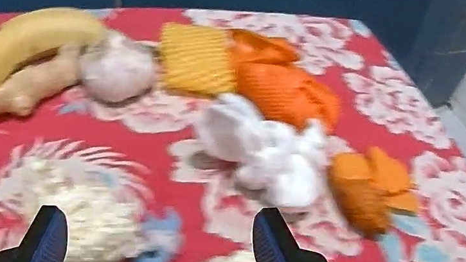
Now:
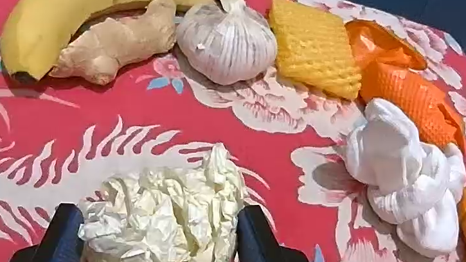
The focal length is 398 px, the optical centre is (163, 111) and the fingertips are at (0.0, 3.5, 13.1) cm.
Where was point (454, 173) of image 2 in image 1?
[306, 142]
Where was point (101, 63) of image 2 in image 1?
[20, 101]
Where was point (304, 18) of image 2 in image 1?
[188, 37]
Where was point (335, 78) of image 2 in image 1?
[210, 82]
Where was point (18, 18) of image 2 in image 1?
out of view
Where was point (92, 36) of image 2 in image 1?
[13, 82]
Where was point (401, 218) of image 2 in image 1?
[257, 184]
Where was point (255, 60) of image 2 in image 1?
[135, 80]
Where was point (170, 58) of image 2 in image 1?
[78, 88]
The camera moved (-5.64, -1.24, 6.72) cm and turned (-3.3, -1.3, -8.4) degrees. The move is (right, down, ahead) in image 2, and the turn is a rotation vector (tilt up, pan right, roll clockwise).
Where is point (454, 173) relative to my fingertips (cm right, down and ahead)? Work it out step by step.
Match in image 1: (306, 142)
Lens distortion: too large to triangulate
Depth ≈ 15.8 cm
Right of the camera ≈ 14.5 cm
Down from the camera ≈ 3.1 cm
Offset = (right, down, depth) − fingertips = (14.5, 3.1, 15.8) − (0.0, 3.5, 13.1) = (14.5, -0.4, 2.7) cm
Would the fingertips close on that exact spot? no
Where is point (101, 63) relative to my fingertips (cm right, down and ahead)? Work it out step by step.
Match in image 1: (20, 101)
Lens distortion: too large to triangulate
Depth ≈ 18.9 cm
Right of the camera = (x − centre x) × depth / focal length = (101 − 163) × 18.9 / 398 = -2.9 cm
Down from the camera = (y − centre y) × depth / focal length = (63 − 111) × 18.9 / 398 = -2.3 cm
Offset = (right, down, depth) − fingertips = (-2.9, -2.3, 18.9) − (0.0, 3.5, 13.1) = (-2.9, -5.8, 5.8) cm
Would the fingertips close on that exact spot? no
